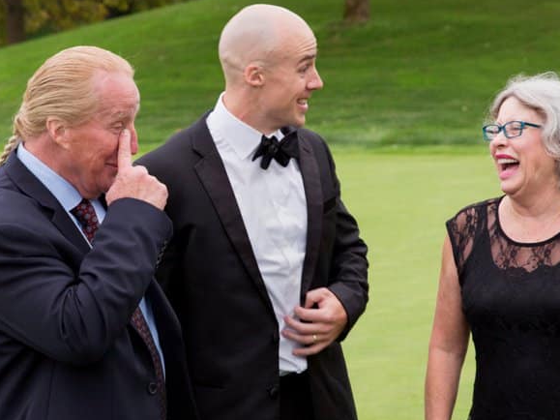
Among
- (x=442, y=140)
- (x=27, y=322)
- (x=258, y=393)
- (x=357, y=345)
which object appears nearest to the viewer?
(x=27, y=322)

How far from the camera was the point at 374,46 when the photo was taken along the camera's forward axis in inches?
1010

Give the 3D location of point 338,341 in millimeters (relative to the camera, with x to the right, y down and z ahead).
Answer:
(166, 369, 3959)

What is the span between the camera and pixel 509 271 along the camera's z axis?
3.86m

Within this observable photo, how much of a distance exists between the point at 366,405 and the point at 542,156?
2.94 metres

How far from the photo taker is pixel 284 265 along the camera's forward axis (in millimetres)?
3858

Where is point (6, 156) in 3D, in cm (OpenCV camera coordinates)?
(-69, -13, 348)

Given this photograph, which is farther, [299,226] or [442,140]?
[442,140]

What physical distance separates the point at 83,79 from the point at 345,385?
1287 mm

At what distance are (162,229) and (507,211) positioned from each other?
112 centimetres

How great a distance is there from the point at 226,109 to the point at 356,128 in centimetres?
1527

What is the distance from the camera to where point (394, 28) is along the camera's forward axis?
87.7ft

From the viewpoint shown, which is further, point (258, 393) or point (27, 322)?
point (258, 393)

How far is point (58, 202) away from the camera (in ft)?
10.8

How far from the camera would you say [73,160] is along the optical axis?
130 inches

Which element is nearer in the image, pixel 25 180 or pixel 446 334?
pixel 25 180

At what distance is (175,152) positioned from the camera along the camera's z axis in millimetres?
3894

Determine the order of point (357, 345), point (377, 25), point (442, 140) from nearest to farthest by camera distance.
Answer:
point (357, 345), point (442, 140), point (377, 25)

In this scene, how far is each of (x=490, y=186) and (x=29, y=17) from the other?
29.2 meters

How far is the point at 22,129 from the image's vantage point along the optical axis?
132 inches

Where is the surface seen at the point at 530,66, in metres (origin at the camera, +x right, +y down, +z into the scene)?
(4.08, -2.34, 23.14)

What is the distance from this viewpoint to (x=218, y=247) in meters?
3.79

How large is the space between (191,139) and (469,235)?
830 millimetres
